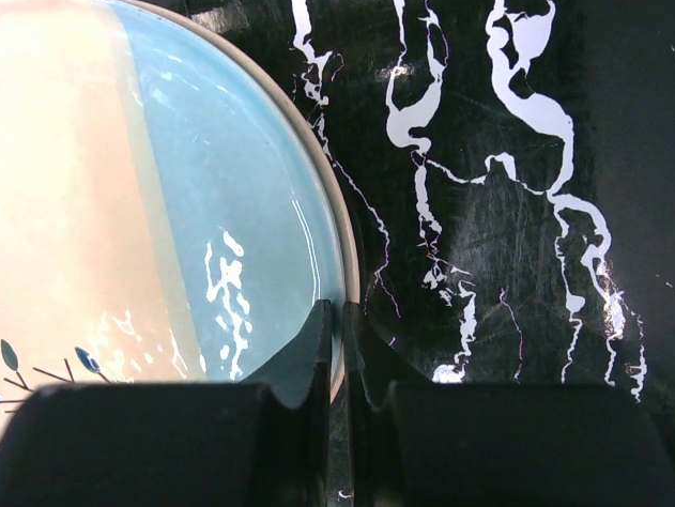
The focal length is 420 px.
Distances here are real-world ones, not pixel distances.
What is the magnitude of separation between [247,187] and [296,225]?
0.023 meters

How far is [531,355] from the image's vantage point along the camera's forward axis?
0.161m

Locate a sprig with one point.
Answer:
[87, 360]

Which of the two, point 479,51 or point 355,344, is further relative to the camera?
point 479,51

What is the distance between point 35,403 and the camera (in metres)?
0.033

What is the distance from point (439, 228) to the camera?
15.8cm

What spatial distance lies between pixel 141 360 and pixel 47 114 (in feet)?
0.333

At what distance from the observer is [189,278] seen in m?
0.165

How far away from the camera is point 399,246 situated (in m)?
0.162

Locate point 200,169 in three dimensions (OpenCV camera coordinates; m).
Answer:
(-0.051, -0.031, 0.156)

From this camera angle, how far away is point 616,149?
0.145 meters

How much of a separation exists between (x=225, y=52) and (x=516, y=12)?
10.1 centimetres

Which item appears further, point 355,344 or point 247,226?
point 247,226

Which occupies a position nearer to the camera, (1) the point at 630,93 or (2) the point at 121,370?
(1) the point at 630,93

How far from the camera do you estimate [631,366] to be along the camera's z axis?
15.6 cm

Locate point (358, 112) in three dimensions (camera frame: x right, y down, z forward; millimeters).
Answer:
(8, -52, 156)

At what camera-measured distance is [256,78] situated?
14.6 cm
